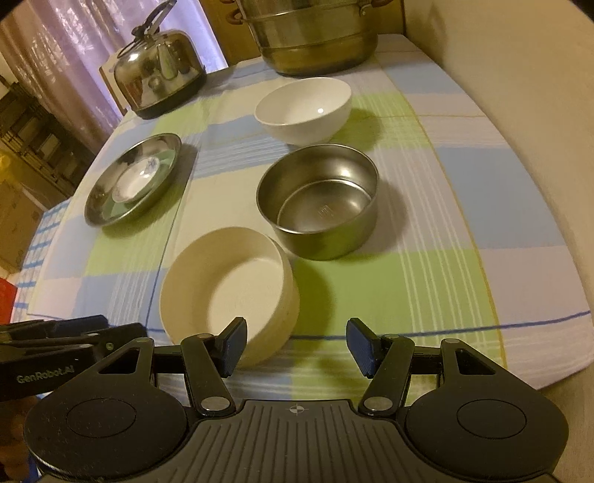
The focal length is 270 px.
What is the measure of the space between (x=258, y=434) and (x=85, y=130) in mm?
2548

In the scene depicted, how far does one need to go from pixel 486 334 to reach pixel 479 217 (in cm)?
12.0

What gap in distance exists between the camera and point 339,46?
0.393 metres

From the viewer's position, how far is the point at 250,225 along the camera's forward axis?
304mm

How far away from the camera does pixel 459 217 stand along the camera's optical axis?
0.240 m

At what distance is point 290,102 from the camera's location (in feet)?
1.134

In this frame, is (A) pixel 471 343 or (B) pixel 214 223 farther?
(B) pixel 214 223

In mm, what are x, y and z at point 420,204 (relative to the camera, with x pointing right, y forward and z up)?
(127, 259, 53)

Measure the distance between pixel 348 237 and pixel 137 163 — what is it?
1.431 feet

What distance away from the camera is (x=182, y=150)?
44.3 cm

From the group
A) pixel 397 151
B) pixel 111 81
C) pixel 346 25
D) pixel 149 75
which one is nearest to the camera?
pixel 397 151

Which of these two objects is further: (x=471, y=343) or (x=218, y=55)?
(x=218, y=55)

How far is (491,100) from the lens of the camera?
287 millimetres

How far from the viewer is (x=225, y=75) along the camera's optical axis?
0.602 metres

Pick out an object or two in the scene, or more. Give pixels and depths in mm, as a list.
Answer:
- steel bowl [319,200]: 293 mm
- large steel pot [316,33]: 370 mm
- steel plate [100,200]: 409 mm
- white china bowl [304,110]: 346 mm
- steel kettle [160,70]: 472 mm
- small white flowered dish [136,180]: 423 mm

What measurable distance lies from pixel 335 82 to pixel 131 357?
0.371 meters

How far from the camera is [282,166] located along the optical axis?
0.275 metres

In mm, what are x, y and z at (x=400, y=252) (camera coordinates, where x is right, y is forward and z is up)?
(95, 240, 5)
